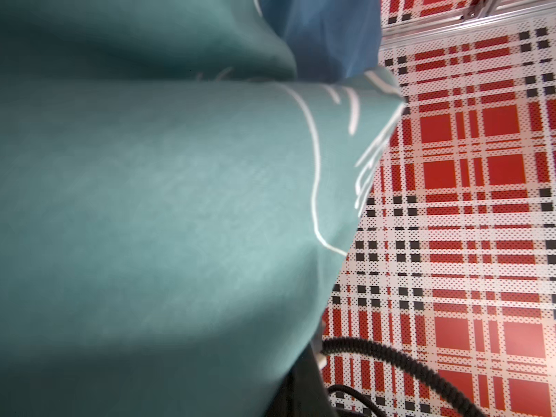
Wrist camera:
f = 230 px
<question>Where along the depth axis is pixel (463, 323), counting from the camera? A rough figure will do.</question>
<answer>53 centimeters</answer>
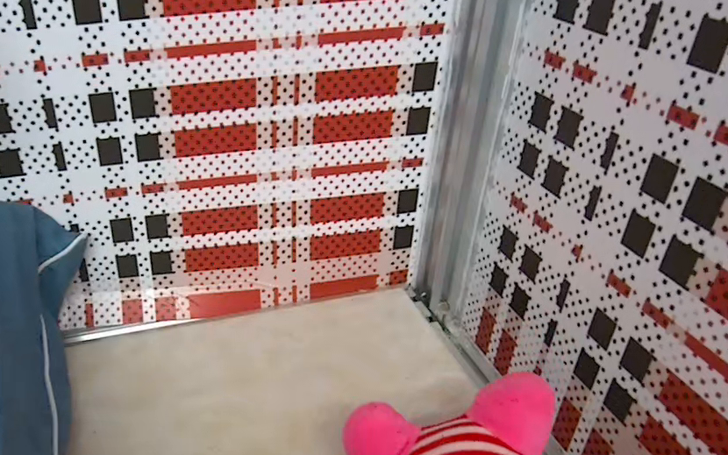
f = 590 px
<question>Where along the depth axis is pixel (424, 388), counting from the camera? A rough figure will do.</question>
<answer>46 centimeters</answer>
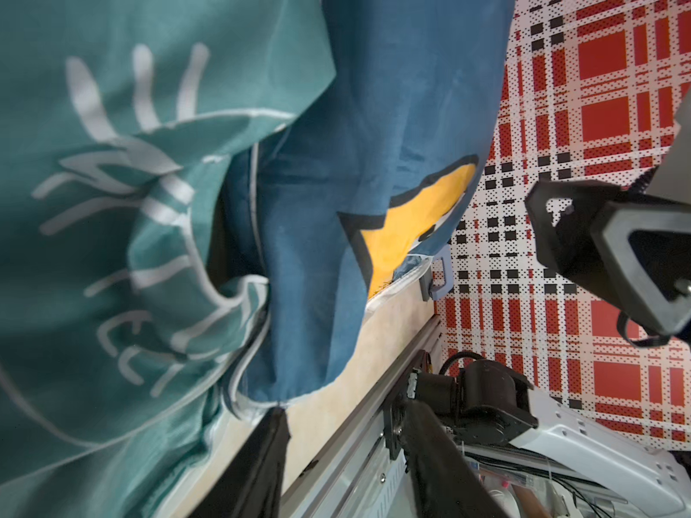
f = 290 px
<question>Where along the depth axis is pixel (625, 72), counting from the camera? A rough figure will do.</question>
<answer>54 centimeters</answer>
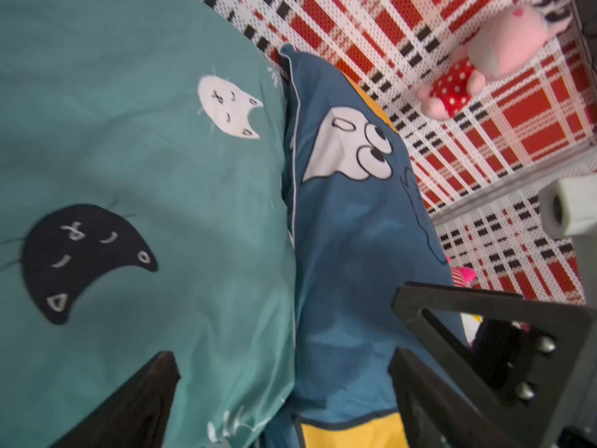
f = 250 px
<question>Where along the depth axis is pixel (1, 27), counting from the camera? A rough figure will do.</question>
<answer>17 centimeters</answer>
